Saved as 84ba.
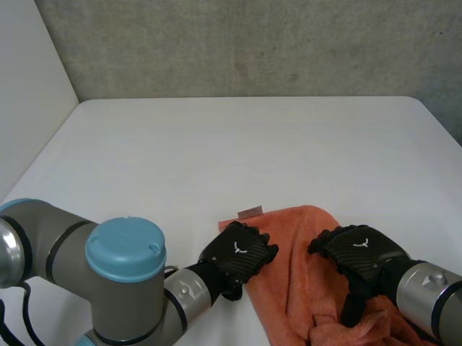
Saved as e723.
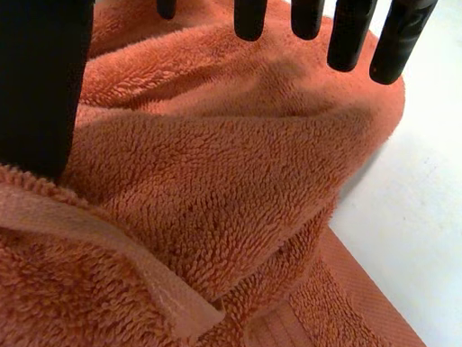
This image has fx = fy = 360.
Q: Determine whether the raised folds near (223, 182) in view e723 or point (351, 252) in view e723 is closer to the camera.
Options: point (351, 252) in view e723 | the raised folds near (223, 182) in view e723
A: the raised folds near (223, 182) in view e723
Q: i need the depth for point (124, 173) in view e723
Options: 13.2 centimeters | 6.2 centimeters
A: 13.2 centimeters
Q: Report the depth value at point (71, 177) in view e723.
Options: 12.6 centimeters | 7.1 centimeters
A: 12.6 centimeters
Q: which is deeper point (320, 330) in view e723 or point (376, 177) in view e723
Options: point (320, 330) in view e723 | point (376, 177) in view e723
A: point (376, 177) in view e723
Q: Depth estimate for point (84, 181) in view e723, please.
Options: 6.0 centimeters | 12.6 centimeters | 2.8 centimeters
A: 12.6 centimeters
